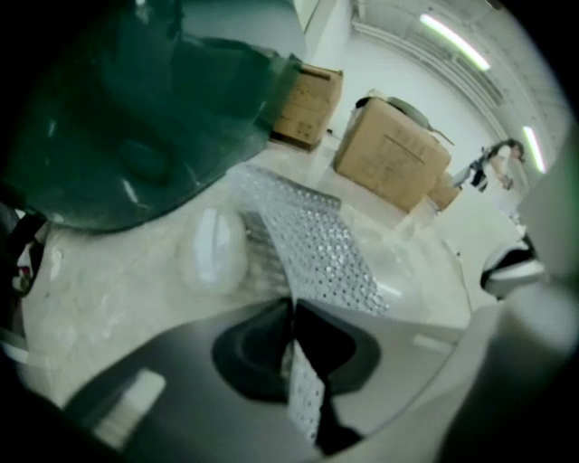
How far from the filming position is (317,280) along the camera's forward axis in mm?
249

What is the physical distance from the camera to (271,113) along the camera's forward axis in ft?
1.495

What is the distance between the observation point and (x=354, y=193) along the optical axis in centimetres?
61.8

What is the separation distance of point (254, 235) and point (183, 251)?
0.428 ft

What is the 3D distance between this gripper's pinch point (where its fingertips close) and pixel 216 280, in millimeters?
134

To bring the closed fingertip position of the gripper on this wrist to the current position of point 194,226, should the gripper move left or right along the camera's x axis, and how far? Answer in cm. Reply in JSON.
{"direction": "left", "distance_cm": 16.9}

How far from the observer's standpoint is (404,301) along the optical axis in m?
0.293

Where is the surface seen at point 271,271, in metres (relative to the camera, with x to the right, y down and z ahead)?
(-0.033, 0.068, 0.232)

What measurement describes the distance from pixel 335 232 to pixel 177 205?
0.412 m

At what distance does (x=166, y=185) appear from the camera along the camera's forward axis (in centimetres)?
21.6

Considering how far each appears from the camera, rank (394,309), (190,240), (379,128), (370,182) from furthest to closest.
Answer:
(370,182)
(379,128)
(394,309)
(190,240)

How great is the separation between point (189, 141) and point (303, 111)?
0.753m

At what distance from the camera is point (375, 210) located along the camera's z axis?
1.913ft

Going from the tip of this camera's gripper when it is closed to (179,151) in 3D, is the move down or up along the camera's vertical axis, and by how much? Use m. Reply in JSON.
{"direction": "up", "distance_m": 0.209}

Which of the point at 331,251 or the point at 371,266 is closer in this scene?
the point at 331,251

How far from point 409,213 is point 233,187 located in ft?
3.432

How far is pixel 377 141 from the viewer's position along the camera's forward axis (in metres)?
0.538

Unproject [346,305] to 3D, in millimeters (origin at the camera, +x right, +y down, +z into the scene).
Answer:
(105, 138, 233)

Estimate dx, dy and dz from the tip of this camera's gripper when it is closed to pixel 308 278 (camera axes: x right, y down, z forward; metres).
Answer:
(0.024, 0.030, 0.134)

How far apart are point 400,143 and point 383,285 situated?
684mm

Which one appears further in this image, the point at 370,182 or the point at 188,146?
the point at 370,182

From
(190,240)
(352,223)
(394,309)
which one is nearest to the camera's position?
(190,240)

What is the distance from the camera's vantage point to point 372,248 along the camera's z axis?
39.4cm

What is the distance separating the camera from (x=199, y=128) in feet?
0.654

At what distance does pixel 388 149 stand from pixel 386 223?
0.390 meters

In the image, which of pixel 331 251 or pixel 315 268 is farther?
pixel 331 251

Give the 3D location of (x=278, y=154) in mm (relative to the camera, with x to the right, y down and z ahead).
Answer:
(-69, -425, 670)
